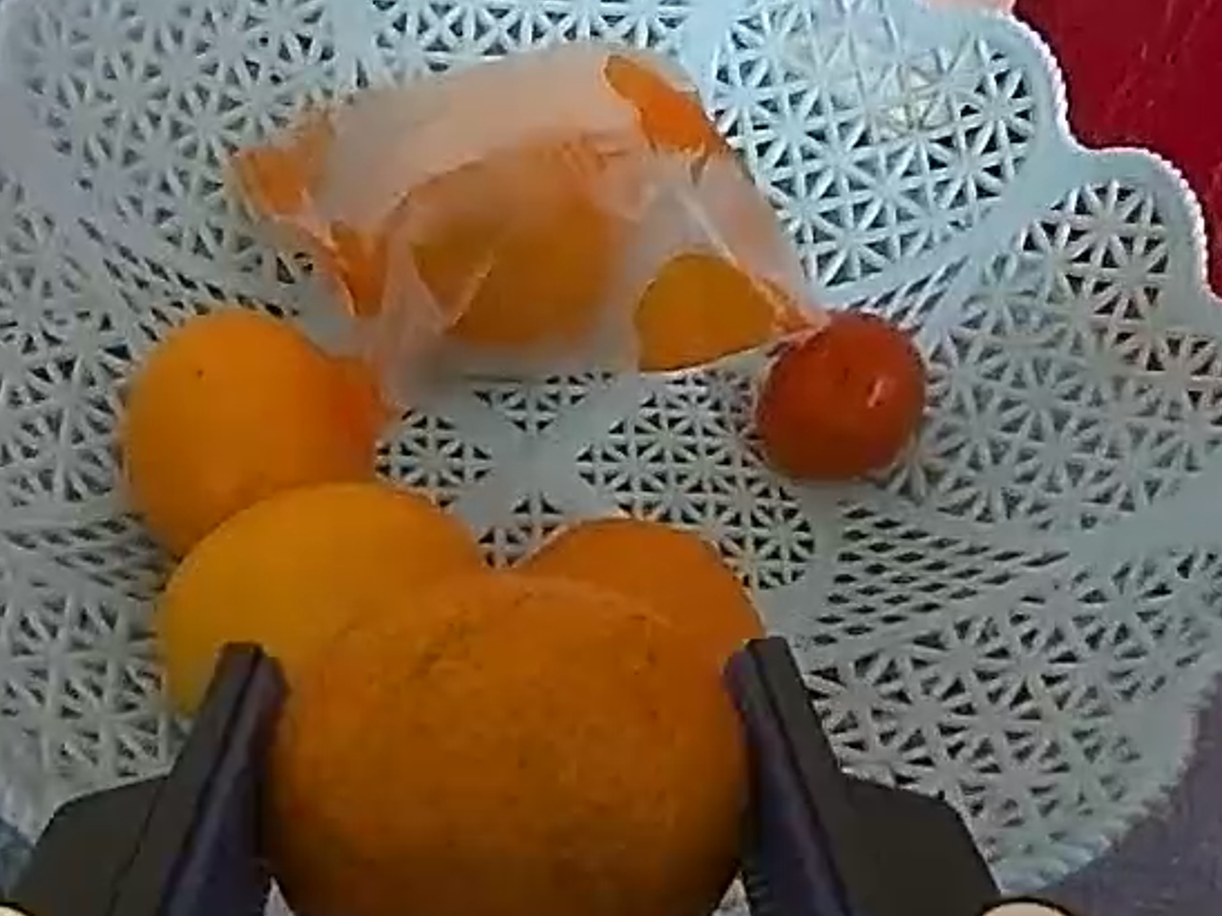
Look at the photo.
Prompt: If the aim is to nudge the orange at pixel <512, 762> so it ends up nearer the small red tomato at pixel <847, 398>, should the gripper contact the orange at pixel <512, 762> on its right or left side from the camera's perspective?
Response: left

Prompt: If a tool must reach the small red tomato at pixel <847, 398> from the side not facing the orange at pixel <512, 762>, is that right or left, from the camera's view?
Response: right

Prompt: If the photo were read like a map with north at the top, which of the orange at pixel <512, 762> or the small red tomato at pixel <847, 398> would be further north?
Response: the small red tomato

